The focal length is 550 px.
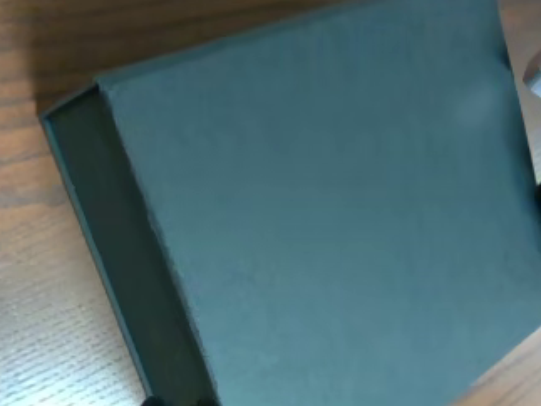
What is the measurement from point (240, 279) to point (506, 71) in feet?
0.577

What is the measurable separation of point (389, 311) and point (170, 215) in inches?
4.30

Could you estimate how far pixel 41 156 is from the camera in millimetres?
229

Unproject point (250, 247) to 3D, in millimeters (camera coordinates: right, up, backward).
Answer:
(-8, -16, -194)

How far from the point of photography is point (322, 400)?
0.214 m

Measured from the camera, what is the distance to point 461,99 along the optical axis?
263 millimetres

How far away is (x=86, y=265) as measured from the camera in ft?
0.794

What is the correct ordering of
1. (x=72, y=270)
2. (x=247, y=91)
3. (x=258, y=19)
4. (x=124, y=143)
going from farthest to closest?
(x=258, y=19) > (x=72, y=270) > (x=247, y=91) > (x=124, y=143)

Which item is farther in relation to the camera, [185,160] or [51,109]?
[51,109]

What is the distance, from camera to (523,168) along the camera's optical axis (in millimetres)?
293

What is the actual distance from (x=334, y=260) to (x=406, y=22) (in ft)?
0.341

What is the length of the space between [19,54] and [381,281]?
0.593ft

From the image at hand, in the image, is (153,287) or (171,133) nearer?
(171,133)

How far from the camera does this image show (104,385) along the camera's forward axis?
0.247m

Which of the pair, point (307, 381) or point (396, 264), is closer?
point (307, 381)

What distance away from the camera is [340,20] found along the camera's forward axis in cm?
22.0

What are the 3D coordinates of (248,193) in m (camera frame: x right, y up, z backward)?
(-0.008, 0.003, -0.194)

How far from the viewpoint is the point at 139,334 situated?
0.231 metres

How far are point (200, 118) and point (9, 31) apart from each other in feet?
0.348

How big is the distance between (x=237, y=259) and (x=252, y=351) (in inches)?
1.34

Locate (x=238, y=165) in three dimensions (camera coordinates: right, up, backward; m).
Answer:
(-0.012, 0.013, -0.191)

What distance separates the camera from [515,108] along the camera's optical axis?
0.287 meters

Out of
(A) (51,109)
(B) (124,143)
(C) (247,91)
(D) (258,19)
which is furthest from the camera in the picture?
(D) (258,19)
